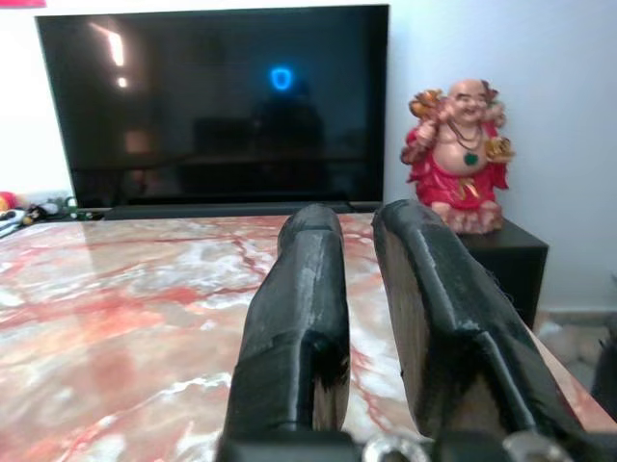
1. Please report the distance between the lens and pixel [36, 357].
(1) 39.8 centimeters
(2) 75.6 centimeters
(1) 39.8 centimeters
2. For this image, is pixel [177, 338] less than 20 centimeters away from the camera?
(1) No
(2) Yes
(1) No
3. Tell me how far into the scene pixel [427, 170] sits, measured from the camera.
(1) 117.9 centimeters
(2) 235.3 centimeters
(1) 117.9 centimeters
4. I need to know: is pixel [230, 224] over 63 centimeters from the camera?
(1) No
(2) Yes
(2) Yes
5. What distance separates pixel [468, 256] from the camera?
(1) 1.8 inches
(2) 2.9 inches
(2) 2.9 inches
